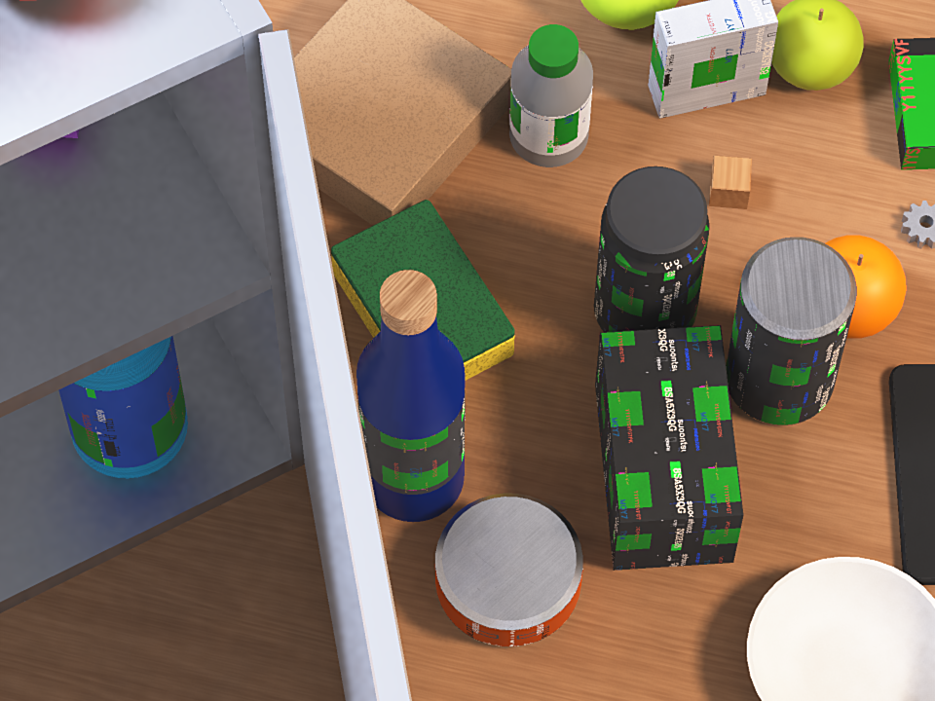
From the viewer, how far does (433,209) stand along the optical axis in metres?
1.85

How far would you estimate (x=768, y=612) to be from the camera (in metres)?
1.75

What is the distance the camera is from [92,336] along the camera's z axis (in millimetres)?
1576

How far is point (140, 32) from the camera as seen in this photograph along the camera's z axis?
1386 mm

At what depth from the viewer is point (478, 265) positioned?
187.4cm

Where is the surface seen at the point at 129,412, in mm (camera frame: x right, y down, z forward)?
(-190, 35, 1715)

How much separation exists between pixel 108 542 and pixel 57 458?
6.3 cm

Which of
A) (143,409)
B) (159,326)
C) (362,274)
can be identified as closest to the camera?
(159,326)

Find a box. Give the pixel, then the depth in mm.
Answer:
[668,448], 1740 mm

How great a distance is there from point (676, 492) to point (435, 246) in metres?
0.23

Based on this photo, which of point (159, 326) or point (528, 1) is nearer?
point (159, 326)

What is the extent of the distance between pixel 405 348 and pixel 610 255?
7.29 inches

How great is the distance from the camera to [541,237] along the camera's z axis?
188.3 cm

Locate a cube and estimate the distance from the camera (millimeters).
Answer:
(730, 182), 1874 millimeters

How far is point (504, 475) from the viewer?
1.81m

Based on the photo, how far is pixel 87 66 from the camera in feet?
4.52

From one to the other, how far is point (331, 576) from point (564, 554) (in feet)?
0.60

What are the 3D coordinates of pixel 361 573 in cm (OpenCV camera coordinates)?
(-4.4, 9.3, 126.8)

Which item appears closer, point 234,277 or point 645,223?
point 234,277
